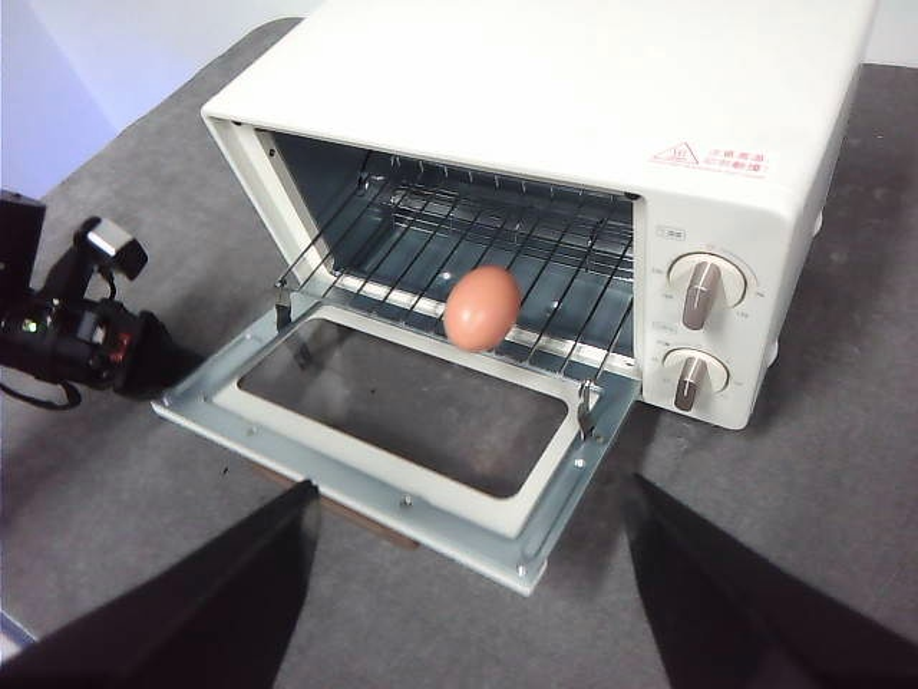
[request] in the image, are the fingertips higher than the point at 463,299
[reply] No
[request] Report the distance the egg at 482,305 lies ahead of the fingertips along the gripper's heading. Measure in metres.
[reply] 0.252m
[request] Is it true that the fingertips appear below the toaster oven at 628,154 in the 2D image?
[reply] Yes
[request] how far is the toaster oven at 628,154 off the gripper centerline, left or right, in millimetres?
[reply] Right: 74mm
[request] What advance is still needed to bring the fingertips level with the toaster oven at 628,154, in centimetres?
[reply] 21.3cm
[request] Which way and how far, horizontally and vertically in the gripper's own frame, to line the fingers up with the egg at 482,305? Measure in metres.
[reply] Right: 0.007m, down: 0.043m
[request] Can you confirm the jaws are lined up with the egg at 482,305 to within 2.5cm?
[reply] No
